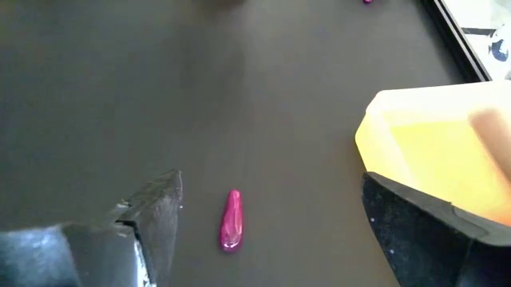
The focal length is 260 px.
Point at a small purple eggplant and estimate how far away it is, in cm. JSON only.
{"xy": [231, 229], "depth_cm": 22.7}
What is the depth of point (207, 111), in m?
0.301
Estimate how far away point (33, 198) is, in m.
0.236
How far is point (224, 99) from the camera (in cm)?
31.2
